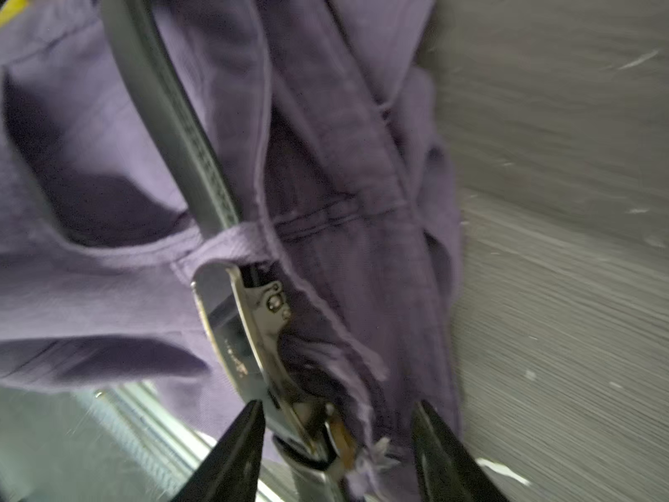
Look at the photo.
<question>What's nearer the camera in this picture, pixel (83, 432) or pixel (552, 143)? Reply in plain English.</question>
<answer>When pixel (83, 432) and pixel (552, 143) are compared by distance to the camera, the closer is pixel (552, 143).</answer>
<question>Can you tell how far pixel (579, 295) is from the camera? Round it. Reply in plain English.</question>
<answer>Pixel (579, 295) is at a depth of 16 cm.</answer>
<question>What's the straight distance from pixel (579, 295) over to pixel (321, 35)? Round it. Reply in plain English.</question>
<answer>The Euclidean distance from pixel (579, 295) to pixel (321, 35) measures 20 cm.</answer>
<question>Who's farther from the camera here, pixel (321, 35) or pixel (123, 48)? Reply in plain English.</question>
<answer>Seen from the camera, of pixel (321, 35) and pixel (123, 48) the further one is pixel (321, 35).</answer>
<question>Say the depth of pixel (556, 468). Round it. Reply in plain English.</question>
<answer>The camera's distance to pixel (556, 468) comes out to 18 cm.</answer>
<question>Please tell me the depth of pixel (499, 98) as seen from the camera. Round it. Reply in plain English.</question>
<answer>The distance from the camera to pixel (499, 98) is 17 cm.</answer>
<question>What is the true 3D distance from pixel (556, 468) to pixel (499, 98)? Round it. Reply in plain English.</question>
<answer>Straight-line distance, pixel (556, 468) to pixel (499, 98): 22 cm.</answer>
